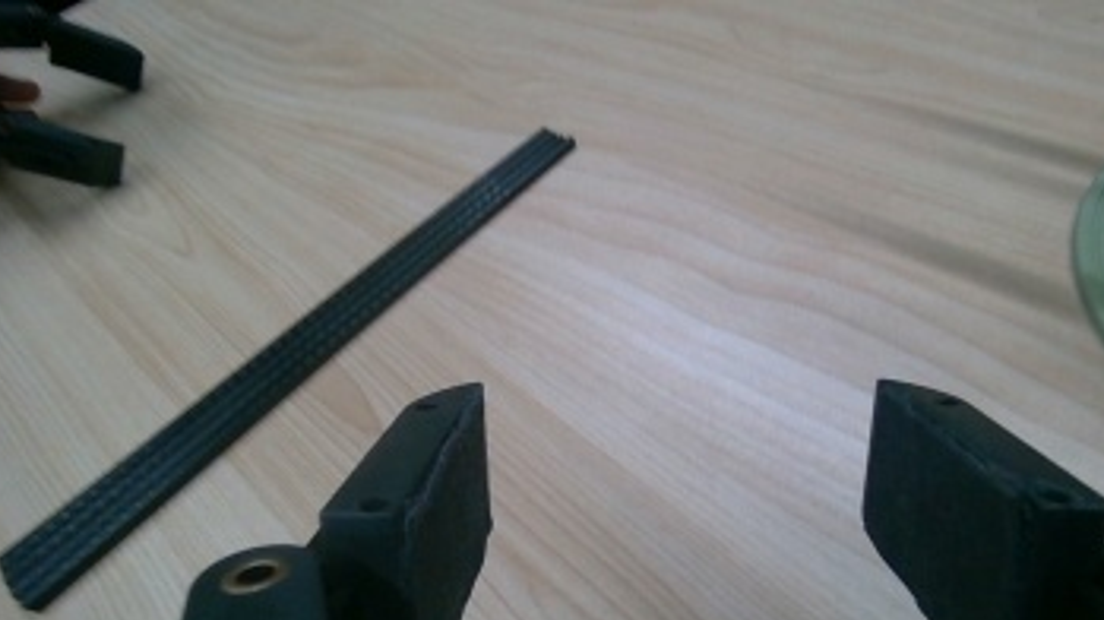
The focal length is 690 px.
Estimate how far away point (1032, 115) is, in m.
0.243
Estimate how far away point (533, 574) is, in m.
0.180
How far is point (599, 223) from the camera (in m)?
0.251
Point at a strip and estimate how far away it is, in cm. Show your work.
Pixel: (289, 365)
Edges: (9, 591), (559, 134)
Apparent size = √((559 - 9)² + (591 - 134)²) = 715 px
True size ≈ 24.1 cm
Depth = focal length × true size / apparent size = 690 × 24.1 / 715 = 23.3 cm
